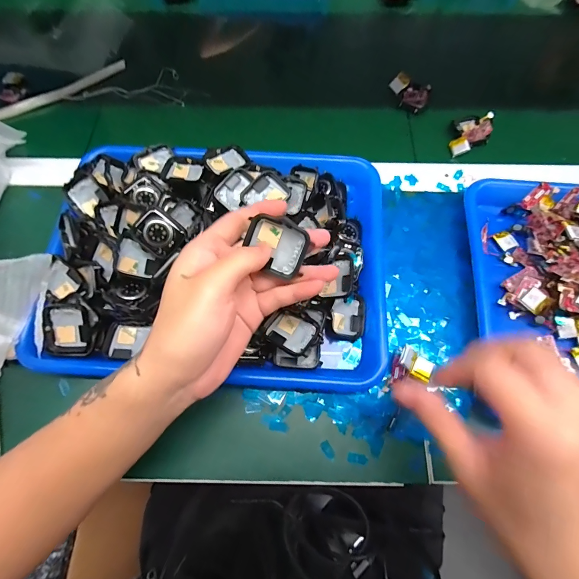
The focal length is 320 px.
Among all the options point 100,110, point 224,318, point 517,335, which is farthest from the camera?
point 100,110

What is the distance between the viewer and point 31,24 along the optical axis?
23.39 inches

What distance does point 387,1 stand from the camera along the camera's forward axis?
509 mm

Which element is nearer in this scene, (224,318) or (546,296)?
(224,318)

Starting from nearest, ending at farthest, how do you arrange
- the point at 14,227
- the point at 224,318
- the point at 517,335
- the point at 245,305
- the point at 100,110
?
the point at 224,318 → the point at 245,305 → the point at 517,335 → the point at 14,227 → the point at 100,110

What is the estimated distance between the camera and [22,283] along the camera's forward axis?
0.280m

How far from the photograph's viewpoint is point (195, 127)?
0.455 m

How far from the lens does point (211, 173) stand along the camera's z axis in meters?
0.326

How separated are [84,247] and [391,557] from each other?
0.491 m

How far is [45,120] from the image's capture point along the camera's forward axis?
16.16 inches

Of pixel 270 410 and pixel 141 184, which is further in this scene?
pixel 141 184

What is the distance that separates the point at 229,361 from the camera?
22.5 cm

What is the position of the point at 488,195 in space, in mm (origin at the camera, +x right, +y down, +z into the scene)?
(216, -102, 347)

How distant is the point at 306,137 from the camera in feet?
1.549

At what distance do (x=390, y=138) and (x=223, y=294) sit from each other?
0.369 m

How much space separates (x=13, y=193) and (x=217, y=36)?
2.863 feet

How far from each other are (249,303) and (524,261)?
0.293 metres

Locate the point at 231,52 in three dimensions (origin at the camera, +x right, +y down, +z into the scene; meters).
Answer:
(-0.180, -0.739, 0.994)

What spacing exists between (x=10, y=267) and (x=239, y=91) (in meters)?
1.059

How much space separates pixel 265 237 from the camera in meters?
0.229

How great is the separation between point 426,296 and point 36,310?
0.368 metres

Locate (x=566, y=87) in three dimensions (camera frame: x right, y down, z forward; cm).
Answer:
(79.5, -58.2, 91.8)

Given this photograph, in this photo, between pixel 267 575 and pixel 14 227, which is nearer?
pixel 267 575
